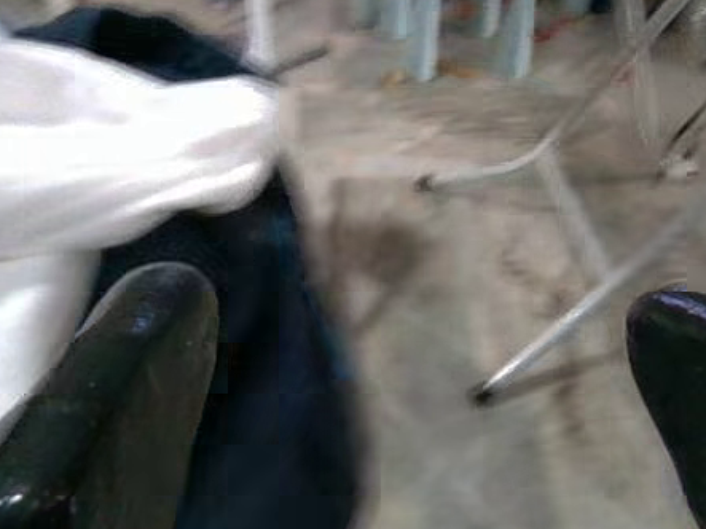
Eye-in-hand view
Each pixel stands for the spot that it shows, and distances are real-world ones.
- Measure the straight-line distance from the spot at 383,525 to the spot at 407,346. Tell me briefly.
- ~10.6 inches
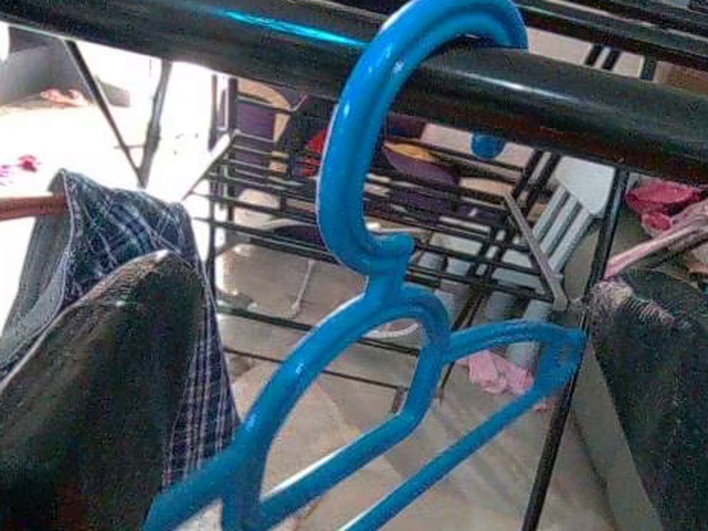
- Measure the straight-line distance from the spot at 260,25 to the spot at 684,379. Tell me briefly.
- ~4.6 inches
